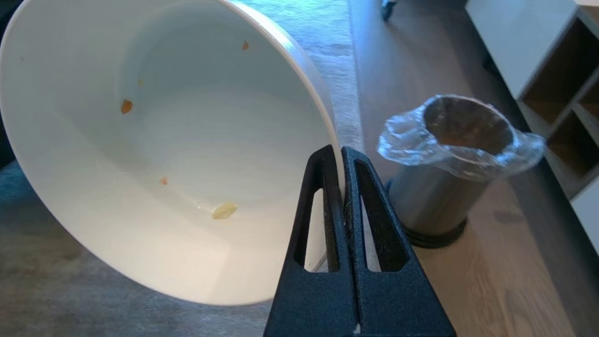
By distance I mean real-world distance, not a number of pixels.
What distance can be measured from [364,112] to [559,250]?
664mm

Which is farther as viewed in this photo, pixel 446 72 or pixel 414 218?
pixel 446 72

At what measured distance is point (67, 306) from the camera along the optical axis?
74.8 centimetres

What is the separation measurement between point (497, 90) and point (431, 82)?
0.249 metres

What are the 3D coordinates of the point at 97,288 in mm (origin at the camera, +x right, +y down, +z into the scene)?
(-424, 252, 773)

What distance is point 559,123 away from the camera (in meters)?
0.925

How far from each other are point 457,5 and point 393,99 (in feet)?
2.724

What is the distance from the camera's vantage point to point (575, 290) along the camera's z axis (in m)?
0.835

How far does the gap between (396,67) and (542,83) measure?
49.5 cm

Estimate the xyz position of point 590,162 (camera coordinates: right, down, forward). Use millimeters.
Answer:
(745, -15, 908)

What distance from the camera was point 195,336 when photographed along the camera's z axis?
725 millimetres

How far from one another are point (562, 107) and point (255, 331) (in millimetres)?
1044

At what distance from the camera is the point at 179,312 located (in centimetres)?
75.2

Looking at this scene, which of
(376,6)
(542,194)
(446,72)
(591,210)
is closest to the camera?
(591,210)

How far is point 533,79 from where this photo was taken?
106.3cm

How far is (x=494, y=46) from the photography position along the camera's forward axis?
52.59 inches

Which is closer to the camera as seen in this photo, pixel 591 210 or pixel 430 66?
pixel 591 210

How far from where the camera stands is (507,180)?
1.039m

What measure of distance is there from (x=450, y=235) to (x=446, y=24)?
1.118 m

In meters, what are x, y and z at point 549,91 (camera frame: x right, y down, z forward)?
(0.727, -0.222, 1.037)

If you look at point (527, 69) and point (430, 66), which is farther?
point (430, 66)

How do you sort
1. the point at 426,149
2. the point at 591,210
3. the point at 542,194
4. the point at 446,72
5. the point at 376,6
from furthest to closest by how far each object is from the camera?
the point at 376,6, the point at 446,72, the point at 542,194, the point at 591,210, the point at 426,149

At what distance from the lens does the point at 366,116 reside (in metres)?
1.184
